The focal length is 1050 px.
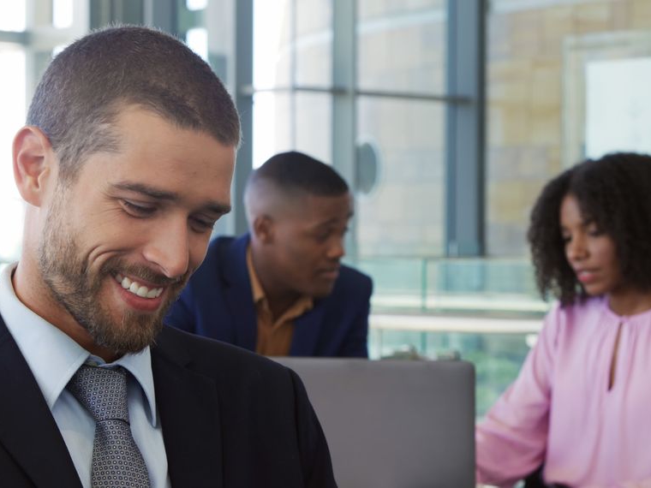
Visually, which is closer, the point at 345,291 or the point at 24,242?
the point at 24,242

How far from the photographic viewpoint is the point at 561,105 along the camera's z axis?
9009 millimetres

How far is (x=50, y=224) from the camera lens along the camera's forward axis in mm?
980

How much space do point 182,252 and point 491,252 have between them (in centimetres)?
863

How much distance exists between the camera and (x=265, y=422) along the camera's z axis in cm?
111

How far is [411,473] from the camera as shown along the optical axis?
150 cm

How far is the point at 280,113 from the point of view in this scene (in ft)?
25.2

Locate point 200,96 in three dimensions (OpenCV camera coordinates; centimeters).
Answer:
(-12, -14, 99)

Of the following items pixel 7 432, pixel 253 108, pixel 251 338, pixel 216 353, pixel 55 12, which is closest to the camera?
pixel 7 432

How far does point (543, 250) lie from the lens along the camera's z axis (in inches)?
106

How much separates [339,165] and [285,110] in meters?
0.86

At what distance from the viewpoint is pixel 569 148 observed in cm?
893

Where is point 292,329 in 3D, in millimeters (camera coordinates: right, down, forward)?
(-83, 214, 2643)

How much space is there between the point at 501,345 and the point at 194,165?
323cm

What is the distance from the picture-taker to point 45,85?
1011 mm

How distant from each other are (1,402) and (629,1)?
27.7ft

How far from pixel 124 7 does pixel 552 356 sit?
4.11m

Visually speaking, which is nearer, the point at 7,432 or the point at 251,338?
the point at 7,432

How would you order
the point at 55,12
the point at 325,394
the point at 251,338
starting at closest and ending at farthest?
the point at 325,394 < the point at 251,338 < the point at 55,12

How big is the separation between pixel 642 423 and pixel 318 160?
3.77 feet

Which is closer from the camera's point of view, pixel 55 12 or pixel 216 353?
pixel 216 353

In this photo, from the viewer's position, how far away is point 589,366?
235 centimetres

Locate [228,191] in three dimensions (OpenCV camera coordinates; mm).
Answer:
(-93, -50, 1008)
